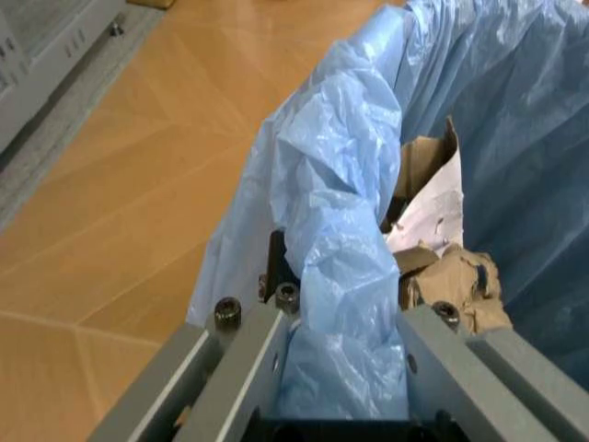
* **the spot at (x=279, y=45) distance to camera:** 94.4 centimetres
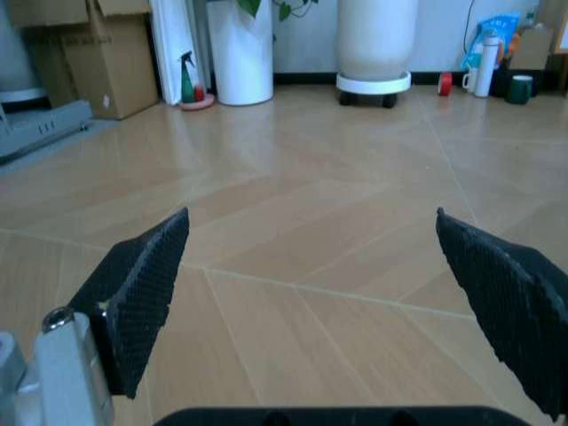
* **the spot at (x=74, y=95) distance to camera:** 162.4 centimetres
